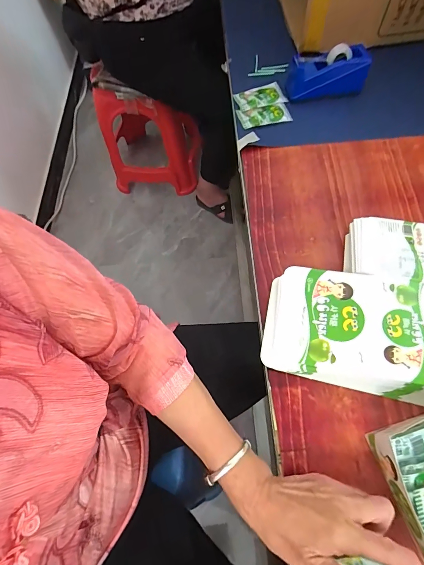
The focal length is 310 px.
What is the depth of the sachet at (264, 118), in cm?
62.7
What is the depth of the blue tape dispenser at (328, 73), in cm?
61.3
